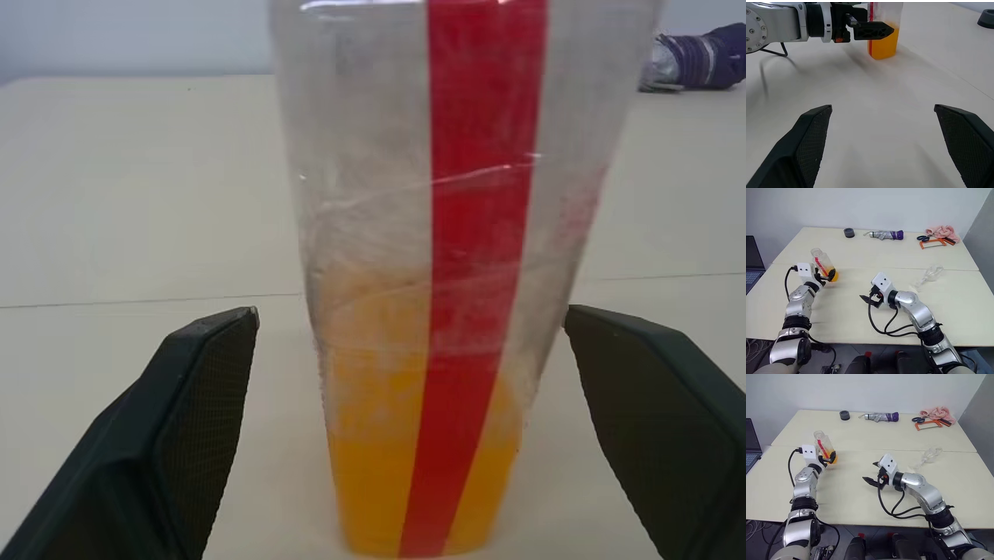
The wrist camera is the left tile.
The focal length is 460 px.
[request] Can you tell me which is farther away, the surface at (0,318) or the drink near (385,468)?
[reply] The surface at (0,318) lies farther out.
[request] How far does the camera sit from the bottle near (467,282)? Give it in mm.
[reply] Approximately 72 millimetres.
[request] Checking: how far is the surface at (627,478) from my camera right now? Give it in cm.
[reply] Maybe 7.3 centimetres.
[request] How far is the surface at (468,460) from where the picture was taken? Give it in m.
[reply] Somewhere near 0.085 metres.
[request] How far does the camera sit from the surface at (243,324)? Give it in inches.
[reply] The depth is 3.6 inches.
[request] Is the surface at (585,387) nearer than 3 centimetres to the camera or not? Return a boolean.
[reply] False
